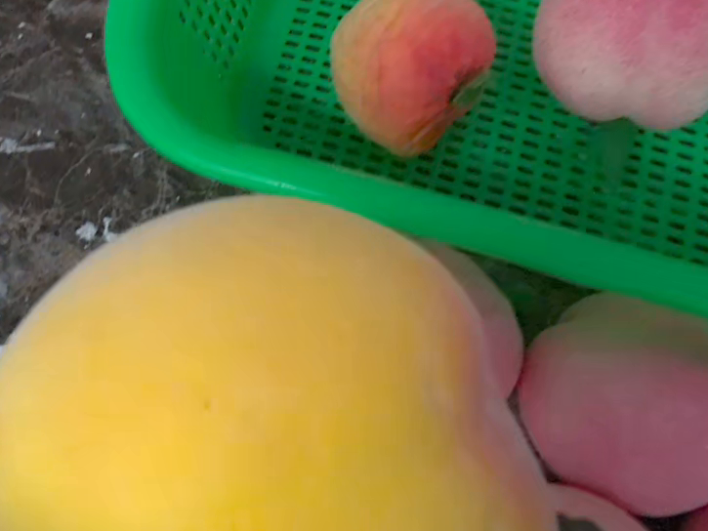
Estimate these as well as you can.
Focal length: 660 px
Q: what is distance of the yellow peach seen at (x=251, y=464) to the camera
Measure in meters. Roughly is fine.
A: 0.07 meters.
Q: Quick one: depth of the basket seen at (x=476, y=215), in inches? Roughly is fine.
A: Approximately 9 inches.
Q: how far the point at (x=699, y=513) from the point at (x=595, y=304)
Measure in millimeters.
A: My estimate is 76 millimeters.
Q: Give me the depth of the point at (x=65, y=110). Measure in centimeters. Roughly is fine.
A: Somewhere near 33 centimeters.
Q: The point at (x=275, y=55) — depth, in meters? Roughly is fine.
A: Estimated at 0.33 meters.
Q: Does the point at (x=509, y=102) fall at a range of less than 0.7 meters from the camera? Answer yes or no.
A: Yes
